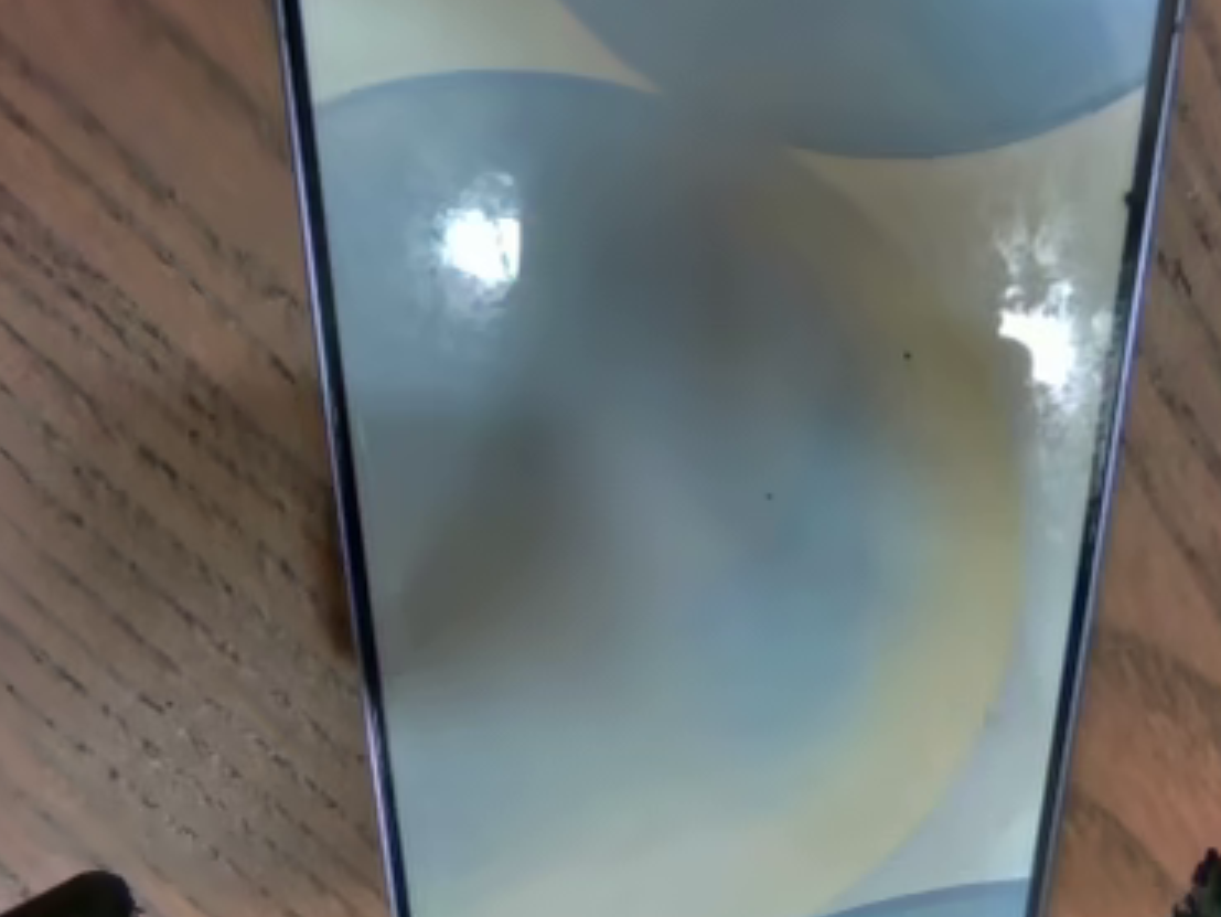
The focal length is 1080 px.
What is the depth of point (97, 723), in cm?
12.4
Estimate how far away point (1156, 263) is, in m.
0.109
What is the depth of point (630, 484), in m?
0.111
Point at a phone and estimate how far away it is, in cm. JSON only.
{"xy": [729, 196], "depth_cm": 10.2}
